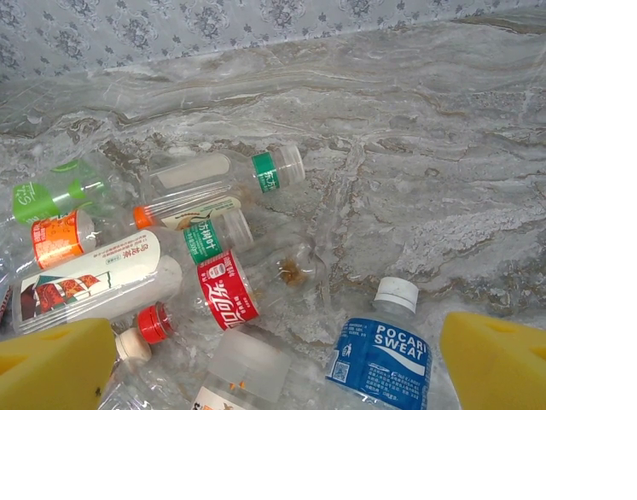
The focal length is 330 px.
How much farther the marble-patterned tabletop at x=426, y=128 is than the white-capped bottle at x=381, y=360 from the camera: 16.8 cm.
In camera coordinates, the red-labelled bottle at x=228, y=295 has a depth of 25.7 cm.
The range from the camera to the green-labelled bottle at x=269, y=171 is 32.8 cm.
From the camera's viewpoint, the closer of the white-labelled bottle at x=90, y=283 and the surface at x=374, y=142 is the white-labelled bottle at x=90, y=283.
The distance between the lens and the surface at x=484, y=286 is 28.7 cm.
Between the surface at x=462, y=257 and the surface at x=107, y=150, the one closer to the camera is the surface at x=462, y=257.
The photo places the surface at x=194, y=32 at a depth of 52.0 cm.
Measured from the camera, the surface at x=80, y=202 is 34.4 cm away.
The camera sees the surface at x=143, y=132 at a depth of 44.9 cm.
